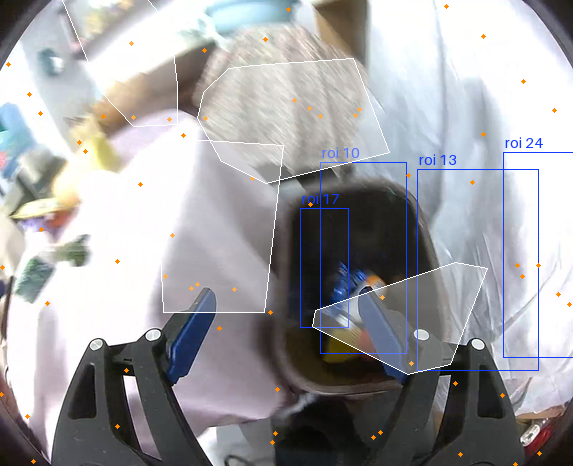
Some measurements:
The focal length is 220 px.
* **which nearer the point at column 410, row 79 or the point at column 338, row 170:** The point at column 410, row 79.
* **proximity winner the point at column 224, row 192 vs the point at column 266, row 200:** The point at column 224, row 192.
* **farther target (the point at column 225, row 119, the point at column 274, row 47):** The point at column 225, row 119.
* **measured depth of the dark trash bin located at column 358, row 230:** 0.401 m.
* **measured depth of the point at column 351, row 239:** 0.426 m.
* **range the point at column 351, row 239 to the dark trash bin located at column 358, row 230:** 0.031 m.
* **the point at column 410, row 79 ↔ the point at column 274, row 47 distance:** 0.431 m.
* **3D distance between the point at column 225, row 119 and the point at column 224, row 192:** 0.513 m.
